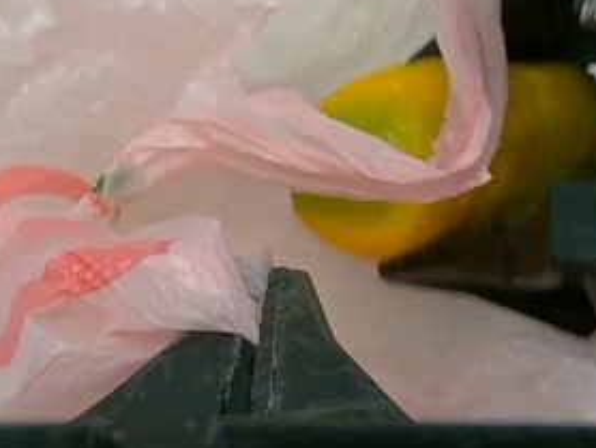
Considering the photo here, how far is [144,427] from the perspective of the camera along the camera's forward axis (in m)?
0.081

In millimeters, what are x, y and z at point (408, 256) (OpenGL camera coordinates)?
(35, -10, -265)

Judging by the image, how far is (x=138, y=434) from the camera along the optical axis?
79 millimetres

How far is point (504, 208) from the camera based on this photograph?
24.6 centimetres

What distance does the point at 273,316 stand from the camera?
0.391ft

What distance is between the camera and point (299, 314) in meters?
0.120

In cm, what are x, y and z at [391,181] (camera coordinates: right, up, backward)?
(2.3, 1.0, -20.3)

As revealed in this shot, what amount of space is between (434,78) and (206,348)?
5.89 inches

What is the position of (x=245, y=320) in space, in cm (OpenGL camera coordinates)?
(-0.7, -1.3, -11.8)

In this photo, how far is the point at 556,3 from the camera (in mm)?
243

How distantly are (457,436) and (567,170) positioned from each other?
8.89 inches

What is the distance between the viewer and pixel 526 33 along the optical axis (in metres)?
0.259

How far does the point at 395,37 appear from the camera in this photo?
0.906ft

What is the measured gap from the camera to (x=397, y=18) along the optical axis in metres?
0.276

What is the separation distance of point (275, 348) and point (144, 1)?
20.5 cm
